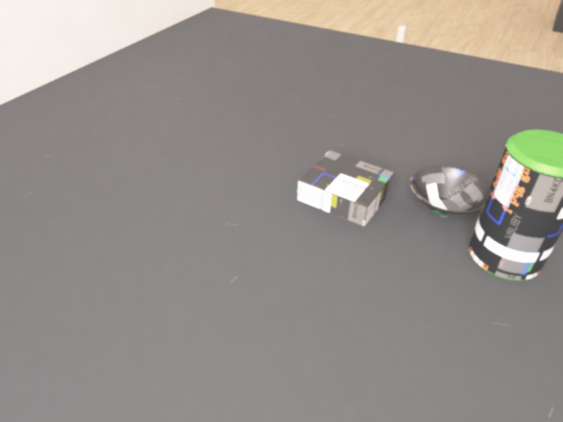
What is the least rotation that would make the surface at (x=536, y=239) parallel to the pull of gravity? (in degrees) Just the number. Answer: 0
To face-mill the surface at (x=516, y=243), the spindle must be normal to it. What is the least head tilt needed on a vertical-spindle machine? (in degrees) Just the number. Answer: 90
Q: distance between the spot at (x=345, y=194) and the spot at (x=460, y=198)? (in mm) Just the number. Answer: 133
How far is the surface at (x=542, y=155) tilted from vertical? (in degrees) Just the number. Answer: 90
